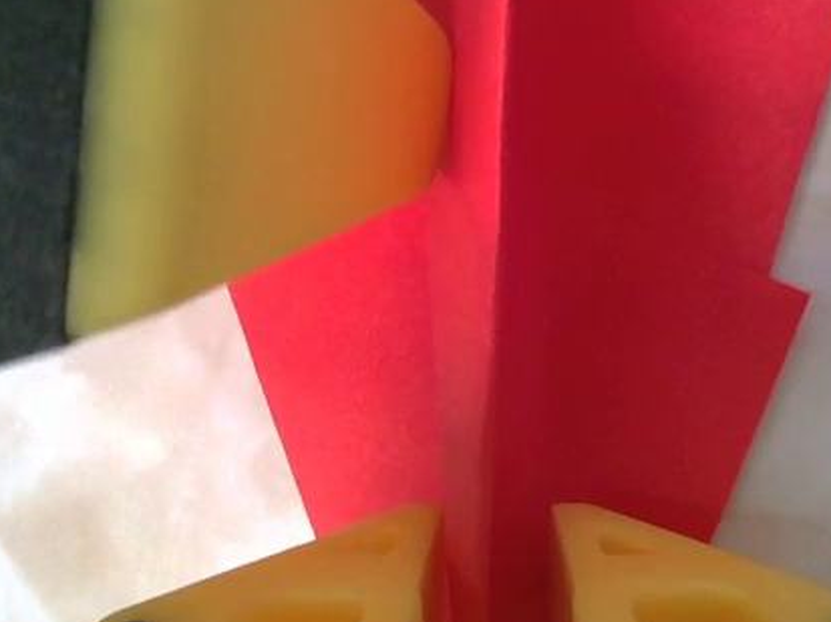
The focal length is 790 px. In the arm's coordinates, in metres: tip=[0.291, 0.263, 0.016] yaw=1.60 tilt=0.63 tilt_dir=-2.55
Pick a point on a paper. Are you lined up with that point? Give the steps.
Paper: pixel (656, 153)
Going straight down, the gripper lands at: (512, 531)
Gap right in the image ≈ 0.019 m
Gap up in the image ≈ 0.045 m
Image right, in the arm's axes = (cos(yaw), sin(yaw)) = (cos(1.60), sin(1.60)) = (-0.029, 1.000)
Image up, in the arm's axes = (-sin(yaw), cos(yaw)) = (-1.000, -0.029)
Move = gap right · image right + gap up · image up = 0.019 · (-0.029, 1.000) + 0.045 · (-1.000, -0.029) = (-0.046, 0.018) m
Target = tip + move = (0.291, 0.263) + (-0.046, 0.018) = (0.245, 0.281) m
Distance to move = √((-0.046)² + 0.018²) = 0.049 m
Lined up (within 0.02 m)? 0.049 ≥ 0.02, so no
